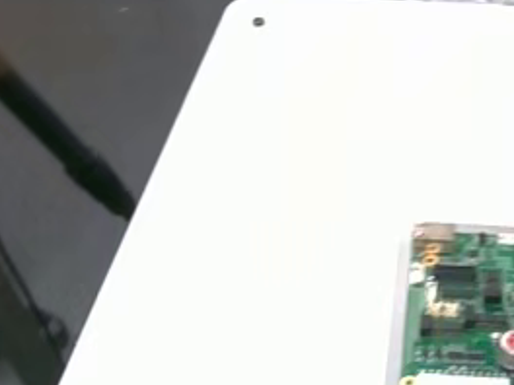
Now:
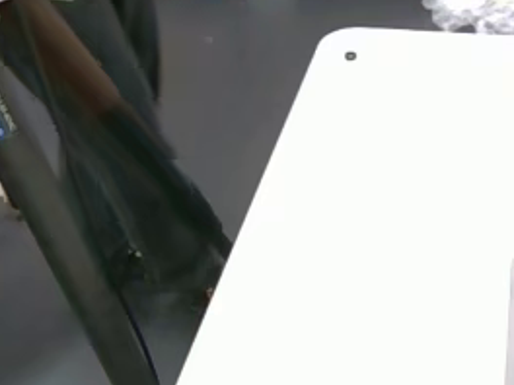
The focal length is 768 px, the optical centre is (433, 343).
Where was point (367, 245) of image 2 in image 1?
[269, 215]
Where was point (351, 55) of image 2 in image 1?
[259, 21]
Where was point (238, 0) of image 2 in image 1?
out of view
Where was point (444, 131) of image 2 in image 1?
[352, 98]
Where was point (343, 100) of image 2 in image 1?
[249, 66]
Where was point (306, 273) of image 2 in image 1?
[206, 243]
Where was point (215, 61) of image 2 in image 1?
[135, 32]
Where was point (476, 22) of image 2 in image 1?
out of view
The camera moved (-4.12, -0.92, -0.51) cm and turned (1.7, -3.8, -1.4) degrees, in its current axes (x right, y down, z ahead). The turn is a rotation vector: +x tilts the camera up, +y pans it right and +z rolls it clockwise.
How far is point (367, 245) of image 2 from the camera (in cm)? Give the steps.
Match in image 1: (269, 215)
Lens distortion: small
Corrected for the turn = (269, 215) rotated by (-1.7, 3.8, 1.4) degrees = (325, 236)
Disparity in x = 325 - 367 = -42 px
Pixels from centre = 325 - 433 = -108 px
Depth = (focal length * move right - pixels from centre * move ahead) / disparity = (768 * (-4.12) - (-108) * (-0.51)) / (-42) = (-3164.16 - 55.08) / (-42) = -3219.24 / (-42) = 76.6 cm
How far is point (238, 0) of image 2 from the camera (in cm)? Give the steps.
Match in image 1: out of view, so can't triangulate
Estimated depth: about 267.2 cm
